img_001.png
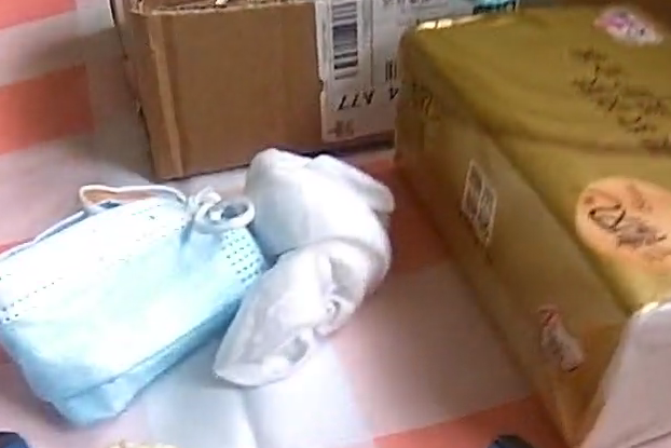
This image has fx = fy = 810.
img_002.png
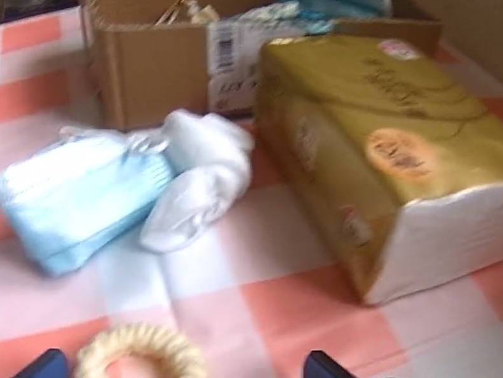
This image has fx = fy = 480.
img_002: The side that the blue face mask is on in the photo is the left.
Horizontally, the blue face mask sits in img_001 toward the left.
